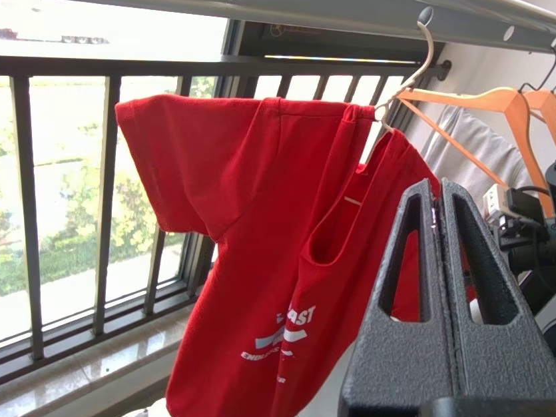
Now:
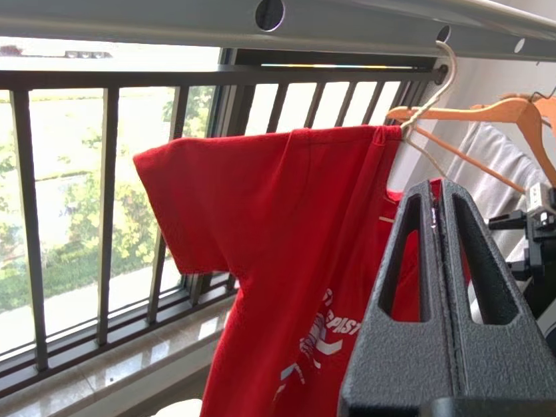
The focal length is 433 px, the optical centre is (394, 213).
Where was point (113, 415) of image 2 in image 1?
[108, 405]
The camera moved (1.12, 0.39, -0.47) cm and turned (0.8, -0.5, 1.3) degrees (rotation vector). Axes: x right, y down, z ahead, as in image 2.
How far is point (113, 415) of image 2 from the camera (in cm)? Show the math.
In image 1: (108, 405)
Lens distortion: small
With the camera's turn undone = (108, 405) rotated by (-0.8, 0.5, -1.3) degrees = (116, 418)
Shift in x = 116 - 113 = 3 px, too small to triangulate
Estimated depth ~ 112.7 cm
